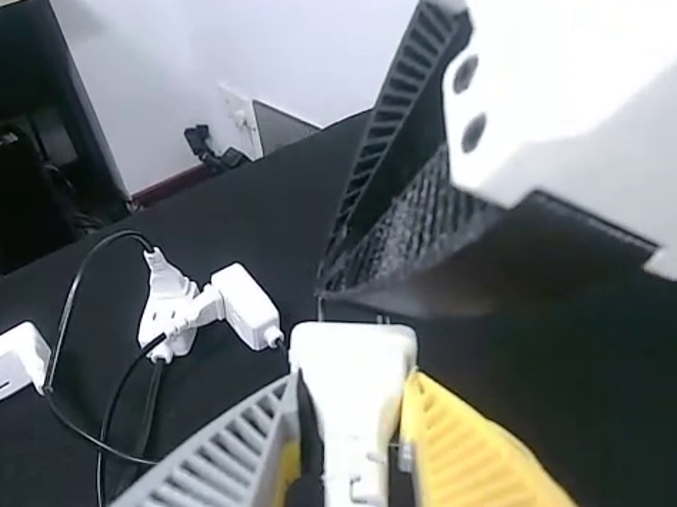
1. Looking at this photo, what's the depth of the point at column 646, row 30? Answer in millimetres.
65 mm.
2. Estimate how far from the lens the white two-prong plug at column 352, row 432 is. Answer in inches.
4.8 in.
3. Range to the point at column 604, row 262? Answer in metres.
0.084 m.
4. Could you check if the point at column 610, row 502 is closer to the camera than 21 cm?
Nope.
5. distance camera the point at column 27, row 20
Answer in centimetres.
142.2 cm.
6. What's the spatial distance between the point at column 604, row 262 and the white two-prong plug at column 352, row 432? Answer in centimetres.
5.9 cm.
